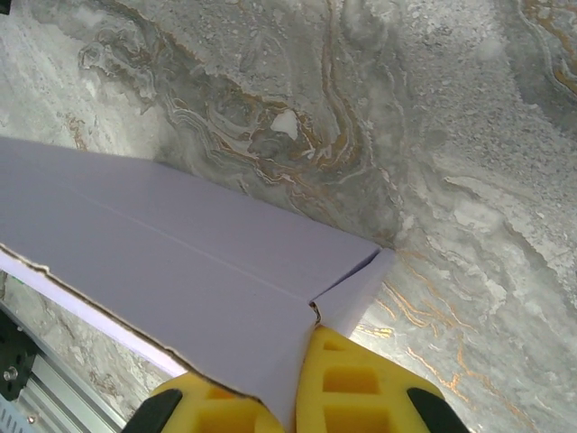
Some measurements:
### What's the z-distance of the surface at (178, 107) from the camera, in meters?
0.280

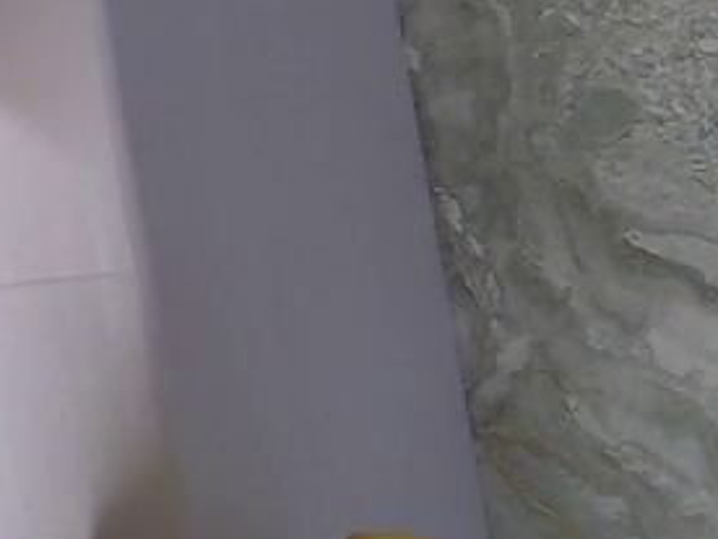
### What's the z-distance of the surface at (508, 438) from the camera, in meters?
0.222

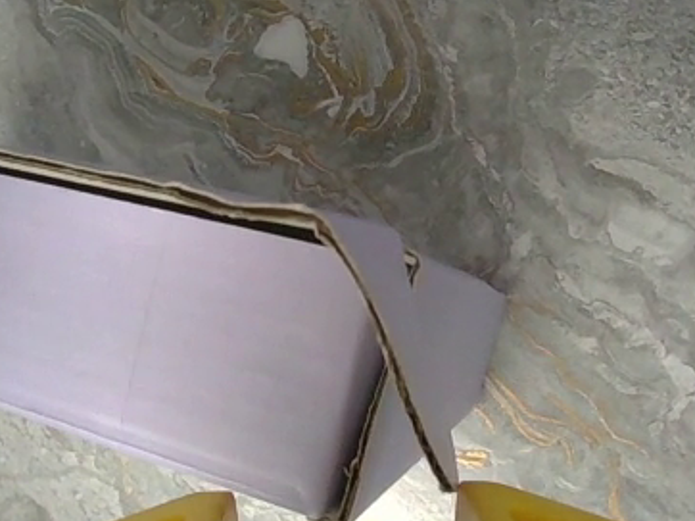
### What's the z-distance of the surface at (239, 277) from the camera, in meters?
0.112

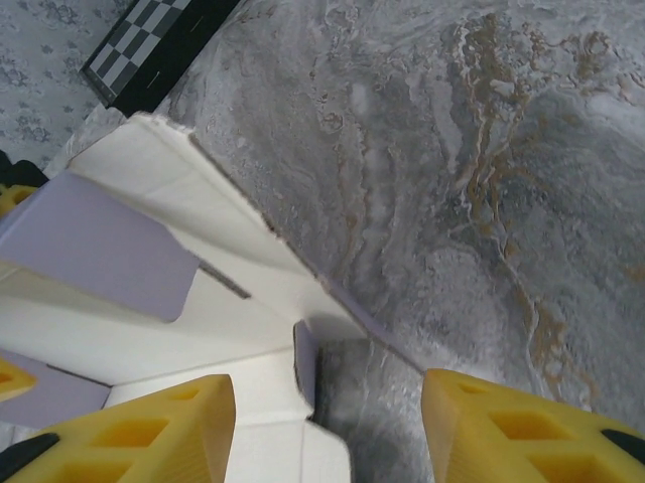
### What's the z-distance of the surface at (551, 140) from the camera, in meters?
0.194

